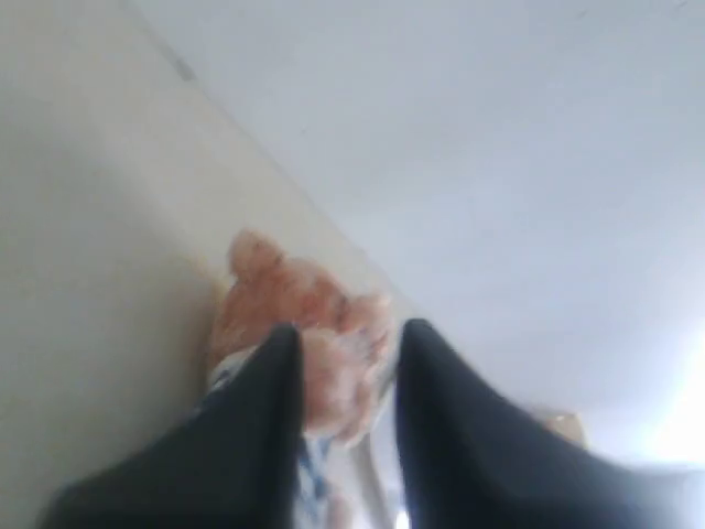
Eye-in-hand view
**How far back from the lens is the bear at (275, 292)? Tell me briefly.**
From the viewpoint of this photo, the bear at (275, 292) is 28.7 cm away.

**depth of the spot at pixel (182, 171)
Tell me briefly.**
The depth of the spot at pixel (182, 171) is 39.1 cm.

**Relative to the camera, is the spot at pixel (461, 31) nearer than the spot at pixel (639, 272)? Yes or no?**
yes

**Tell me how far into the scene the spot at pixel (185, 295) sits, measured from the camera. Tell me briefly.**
The spot at pixel (185, 295) lies at roughly 35.8 cm from the camera.

